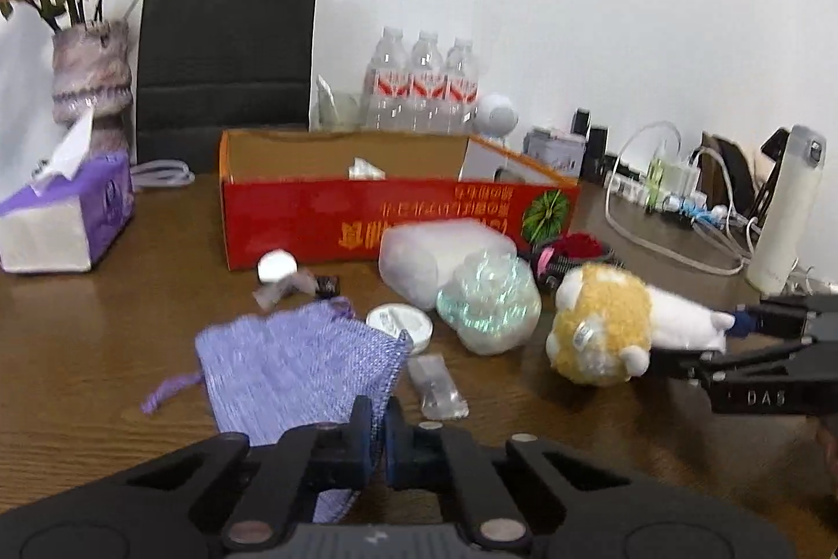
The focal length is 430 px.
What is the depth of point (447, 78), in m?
0.66
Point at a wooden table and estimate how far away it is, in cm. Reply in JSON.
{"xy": [62, 362], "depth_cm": 21.1}
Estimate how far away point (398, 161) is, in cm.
54.8
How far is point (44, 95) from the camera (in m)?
0.52
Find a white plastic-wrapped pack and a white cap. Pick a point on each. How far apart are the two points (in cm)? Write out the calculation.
White plastic-wrapped pack: at (431, 258), depth ≈ 28.4 cm
White cap: at (276, 266), depth ≈ 30.7 cm
Offset in the image plane ≈ 10.9 cm
Depth offset = 30.7 - 28.4 = 2.3 cm
Total distance = √(offset in the image plane² + depth offset²) = √(10.9² + 2.3²) = 11.1 cm
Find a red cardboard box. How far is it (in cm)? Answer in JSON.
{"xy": [322, 218], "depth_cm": 31.9}
